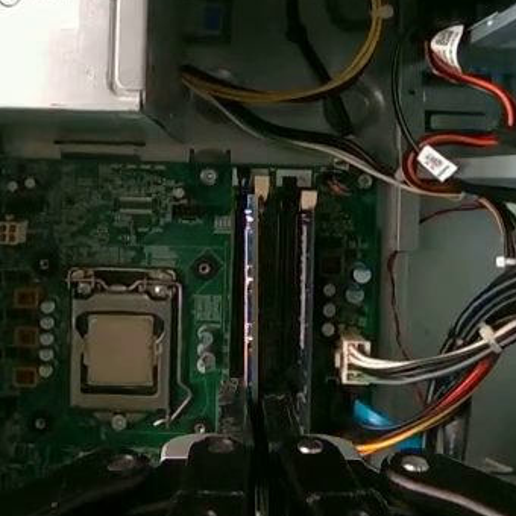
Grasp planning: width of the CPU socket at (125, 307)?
roughly 4.7 cm

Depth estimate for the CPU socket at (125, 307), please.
roughly 27.8 cm

